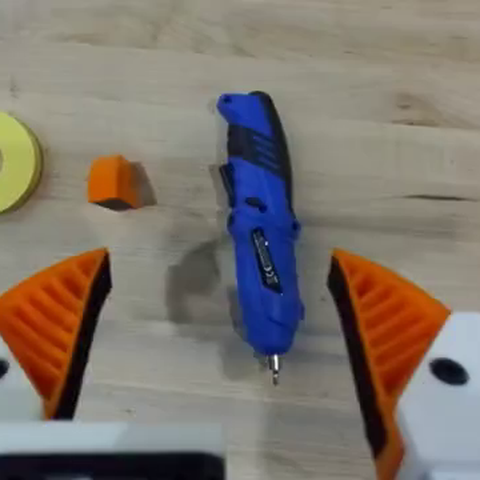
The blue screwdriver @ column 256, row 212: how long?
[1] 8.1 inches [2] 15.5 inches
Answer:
1
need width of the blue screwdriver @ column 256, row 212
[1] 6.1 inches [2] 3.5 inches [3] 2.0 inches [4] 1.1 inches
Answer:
3
